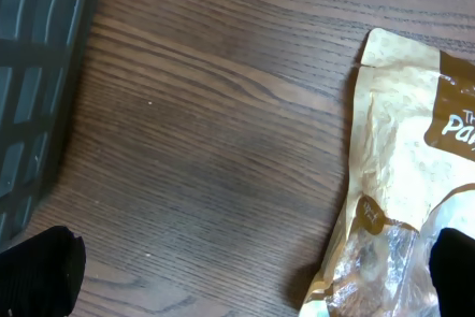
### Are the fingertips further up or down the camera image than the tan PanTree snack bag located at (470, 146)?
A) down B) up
A)

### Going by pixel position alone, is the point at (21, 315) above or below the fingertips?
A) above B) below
B)

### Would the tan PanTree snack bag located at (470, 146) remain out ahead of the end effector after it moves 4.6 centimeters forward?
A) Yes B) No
A)

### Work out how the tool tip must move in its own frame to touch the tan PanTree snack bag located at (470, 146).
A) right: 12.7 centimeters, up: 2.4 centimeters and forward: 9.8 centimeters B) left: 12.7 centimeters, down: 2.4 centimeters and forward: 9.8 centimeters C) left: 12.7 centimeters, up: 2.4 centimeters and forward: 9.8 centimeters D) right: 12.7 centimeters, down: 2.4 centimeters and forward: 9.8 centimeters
D)

